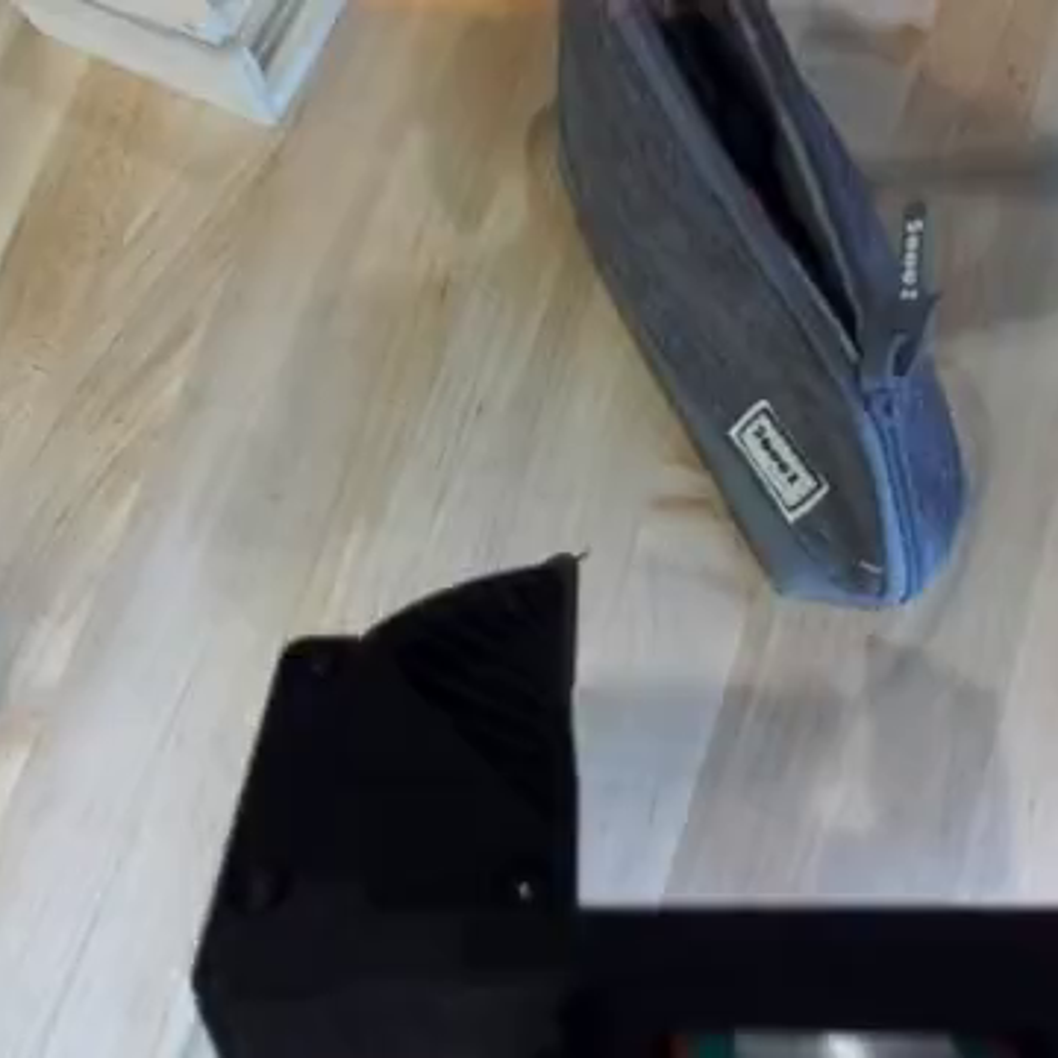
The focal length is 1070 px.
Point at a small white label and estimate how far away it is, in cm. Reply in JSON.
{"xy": [759, 439], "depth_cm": 34.1}
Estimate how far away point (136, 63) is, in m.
0.424
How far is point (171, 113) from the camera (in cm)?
43.0
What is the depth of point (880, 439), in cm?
30.3
